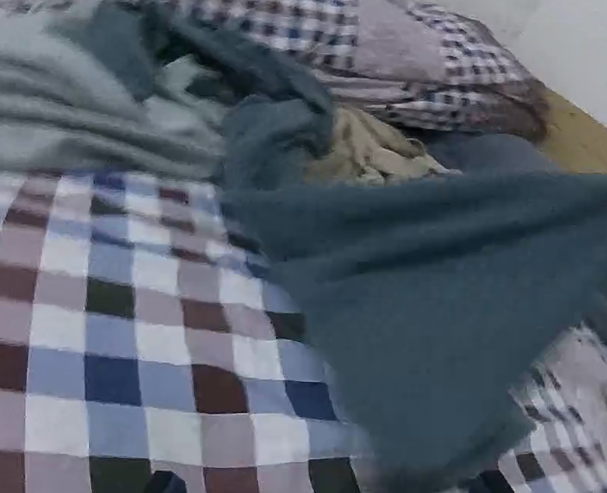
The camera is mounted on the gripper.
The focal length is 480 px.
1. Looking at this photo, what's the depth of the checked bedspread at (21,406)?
158 mm
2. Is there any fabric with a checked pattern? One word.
Yes
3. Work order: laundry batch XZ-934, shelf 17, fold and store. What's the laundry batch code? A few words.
Batch XZ-934
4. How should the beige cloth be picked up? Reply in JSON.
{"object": "beige cloth", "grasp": "pinch an exposed fold", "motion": "lift slowly so nearby cloths are not dragged along"}
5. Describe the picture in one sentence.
A dark teal cloth is stretched out above a checked bedspread, with grey and beige cloths and a bundle of checked fabric behind it.
